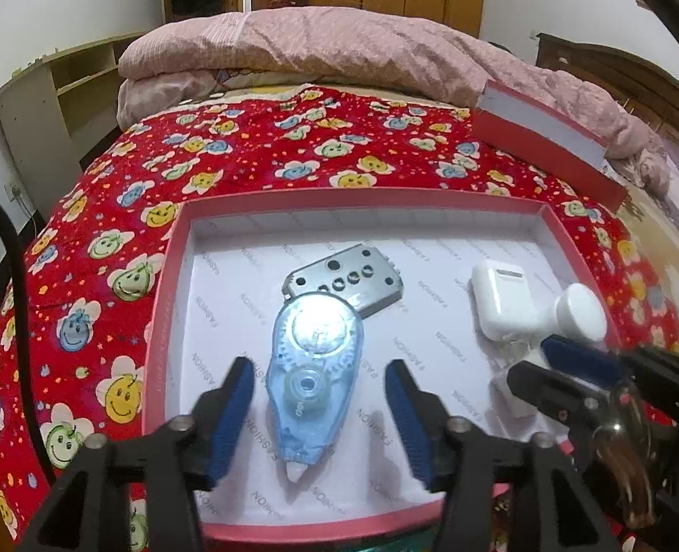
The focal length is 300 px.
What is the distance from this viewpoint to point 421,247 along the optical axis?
202 mm

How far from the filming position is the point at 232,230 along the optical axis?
18.2 centimetres

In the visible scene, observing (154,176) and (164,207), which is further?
(154,176)

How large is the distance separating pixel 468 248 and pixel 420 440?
163 millimetres

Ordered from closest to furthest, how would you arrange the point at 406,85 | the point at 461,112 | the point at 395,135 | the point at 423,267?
the point at 423,267 < the point at 395,135 < the point at 461,112 < the point at 406,85

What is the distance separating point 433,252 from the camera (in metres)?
0.201

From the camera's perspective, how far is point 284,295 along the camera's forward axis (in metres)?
0.167

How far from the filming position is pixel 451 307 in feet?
0.577

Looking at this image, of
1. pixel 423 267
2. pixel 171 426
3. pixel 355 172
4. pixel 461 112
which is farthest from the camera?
pixel 461 112

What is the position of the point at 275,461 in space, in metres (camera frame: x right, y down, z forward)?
(-0.028, 0.084, 0.116)

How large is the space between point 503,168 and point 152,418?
40.5 centimetres

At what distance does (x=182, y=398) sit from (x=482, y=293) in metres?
0.175

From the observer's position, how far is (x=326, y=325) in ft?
0.435

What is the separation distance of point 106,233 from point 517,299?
294 mm

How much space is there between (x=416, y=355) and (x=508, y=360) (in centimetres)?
6.3

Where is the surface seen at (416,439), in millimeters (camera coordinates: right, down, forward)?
(25, 50, 82)

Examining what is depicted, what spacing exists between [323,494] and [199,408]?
0.074m

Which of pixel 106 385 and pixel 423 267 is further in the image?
pixel 423 267

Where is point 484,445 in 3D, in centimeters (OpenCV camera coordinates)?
(4.1, 4.5, 6.6)

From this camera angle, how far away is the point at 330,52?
0.520 meters

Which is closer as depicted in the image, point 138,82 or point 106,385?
point 106,385

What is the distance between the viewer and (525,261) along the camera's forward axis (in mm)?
210

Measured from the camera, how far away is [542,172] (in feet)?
1.158
